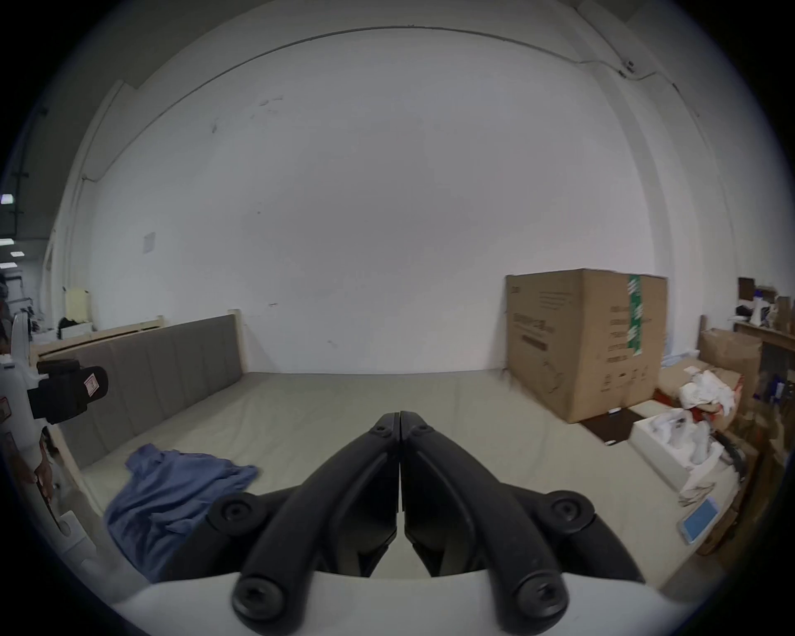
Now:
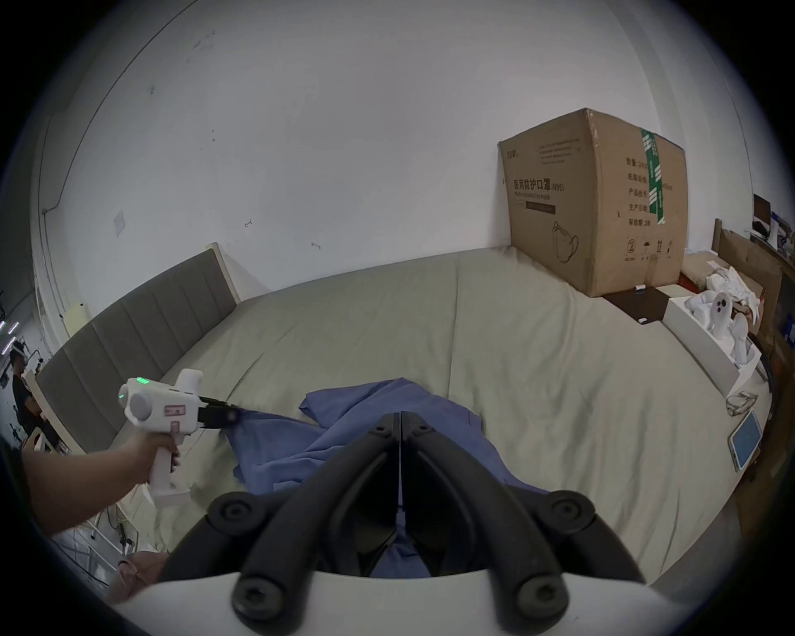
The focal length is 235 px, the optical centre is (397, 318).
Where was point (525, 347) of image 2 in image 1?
[506, 468]
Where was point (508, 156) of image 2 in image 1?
[512, 291]
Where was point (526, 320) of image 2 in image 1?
[510, 446]
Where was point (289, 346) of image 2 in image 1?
[305, 439]
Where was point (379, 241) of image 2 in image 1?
[390, 352]
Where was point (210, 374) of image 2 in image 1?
[222, 442]
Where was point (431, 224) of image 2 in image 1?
[438, 344]
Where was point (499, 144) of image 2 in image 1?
[507, 277]
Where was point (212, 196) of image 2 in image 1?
[246, 265]
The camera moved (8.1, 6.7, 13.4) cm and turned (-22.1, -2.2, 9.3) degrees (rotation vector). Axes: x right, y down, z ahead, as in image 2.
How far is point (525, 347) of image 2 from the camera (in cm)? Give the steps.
Same point in image 1: (506, 468)
Lens distortion: too large to triangulate
Estimated depth ≈ 40.4 cm
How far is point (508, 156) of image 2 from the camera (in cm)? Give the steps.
Same point in image 1: (512, 291)
Lens distortion: too large to triangulate
Estimated depth ≈ 76.6 cm
